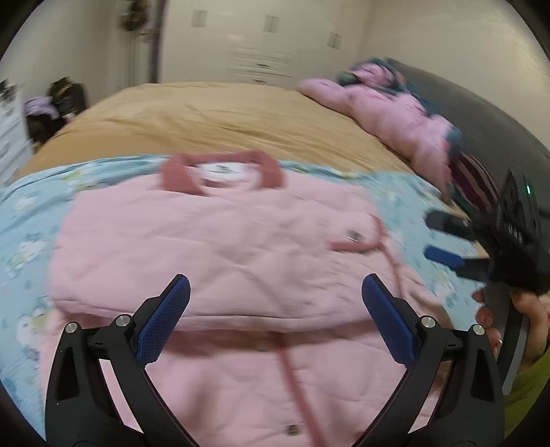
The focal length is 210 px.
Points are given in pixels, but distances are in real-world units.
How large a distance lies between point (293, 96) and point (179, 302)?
148.7 centimetres

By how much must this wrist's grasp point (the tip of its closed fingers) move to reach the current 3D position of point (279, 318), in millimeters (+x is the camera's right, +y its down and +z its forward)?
(4, 51, 39)

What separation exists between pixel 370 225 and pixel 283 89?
1.532 m

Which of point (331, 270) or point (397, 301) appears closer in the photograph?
point (397, 301)

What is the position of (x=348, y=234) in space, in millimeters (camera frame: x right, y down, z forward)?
(87, 18, 241)

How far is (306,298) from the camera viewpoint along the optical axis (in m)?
0.188

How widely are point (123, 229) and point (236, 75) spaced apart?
95.96 inches

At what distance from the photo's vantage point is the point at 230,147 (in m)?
0.506

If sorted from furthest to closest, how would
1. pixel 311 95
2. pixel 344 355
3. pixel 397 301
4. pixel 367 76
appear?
pixel 311 95, pixel 367 76, pixel 344 355, pixel 397 301

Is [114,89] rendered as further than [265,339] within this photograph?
Yes

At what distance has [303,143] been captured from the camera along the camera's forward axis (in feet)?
2.021

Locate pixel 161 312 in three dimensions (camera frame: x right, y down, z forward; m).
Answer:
(-0.049, 0.040, 0.075)

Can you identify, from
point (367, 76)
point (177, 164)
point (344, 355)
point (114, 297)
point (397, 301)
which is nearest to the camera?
point (397, 301)

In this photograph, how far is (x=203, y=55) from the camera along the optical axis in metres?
1.705

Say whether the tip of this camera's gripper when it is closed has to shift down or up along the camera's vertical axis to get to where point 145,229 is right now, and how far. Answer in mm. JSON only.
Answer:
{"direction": "up", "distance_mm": 24}

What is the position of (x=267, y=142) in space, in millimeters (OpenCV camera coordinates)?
(-20, -217, 573)

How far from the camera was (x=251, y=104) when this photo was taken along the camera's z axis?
35.15 inches

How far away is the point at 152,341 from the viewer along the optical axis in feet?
0.208

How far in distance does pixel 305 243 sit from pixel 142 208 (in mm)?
203

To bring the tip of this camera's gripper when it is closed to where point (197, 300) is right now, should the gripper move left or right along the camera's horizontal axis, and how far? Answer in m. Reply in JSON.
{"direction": "left", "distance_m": 0.066}

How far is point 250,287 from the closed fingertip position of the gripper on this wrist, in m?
0.062

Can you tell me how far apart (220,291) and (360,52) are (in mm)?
3052

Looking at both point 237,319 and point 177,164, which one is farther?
point 177,164

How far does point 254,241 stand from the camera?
8.82 inches

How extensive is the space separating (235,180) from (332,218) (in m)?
0.193

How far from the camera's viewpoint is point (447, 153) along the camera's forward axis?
52.9 cm

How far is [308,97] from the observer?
1.381 m
